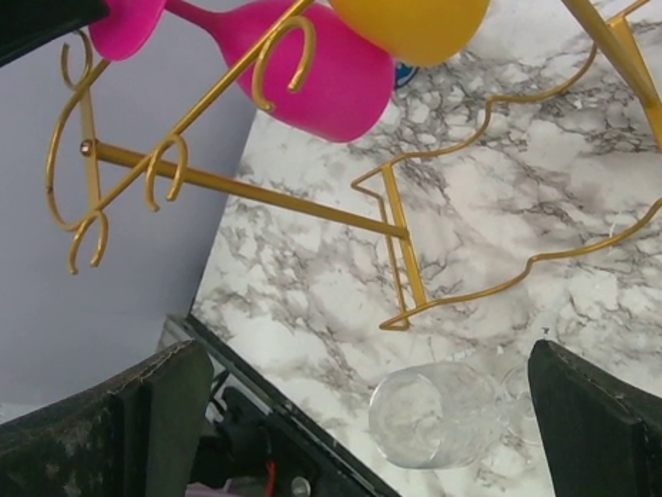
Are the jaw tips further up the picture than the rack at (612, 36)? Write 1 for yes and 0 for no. 0
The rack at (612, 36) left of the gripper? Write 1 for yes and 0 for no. 0
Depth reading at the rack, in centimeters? 31.3 centimetres
